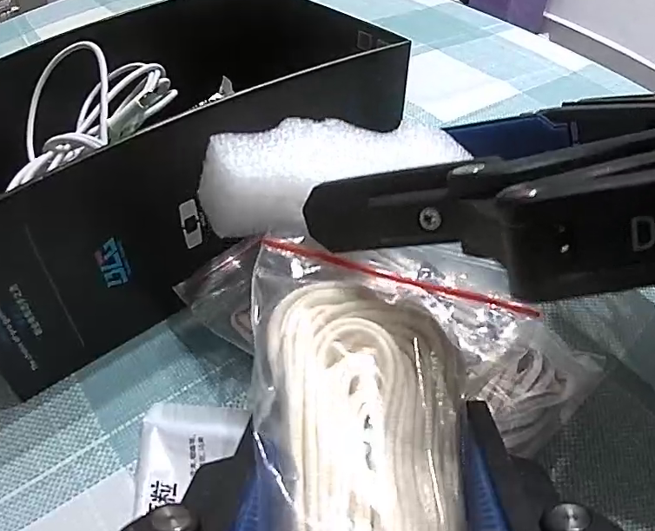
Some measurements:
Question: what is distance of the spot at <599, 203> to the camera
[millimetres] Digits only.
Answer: 75

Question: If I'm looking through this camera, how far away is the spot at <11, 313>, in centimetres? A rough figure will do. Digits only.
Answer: 14

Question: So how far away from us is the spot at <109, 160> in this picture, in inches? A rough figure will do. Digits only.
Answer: 5

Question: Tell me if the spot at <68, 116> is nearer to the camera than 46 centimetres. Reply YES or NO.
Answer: YES

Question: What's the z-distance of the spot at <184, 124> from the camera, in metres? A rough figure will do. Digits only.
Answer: 0.14

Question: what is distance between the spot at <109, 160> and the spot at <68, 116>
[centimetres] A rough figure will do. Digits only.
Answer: 12

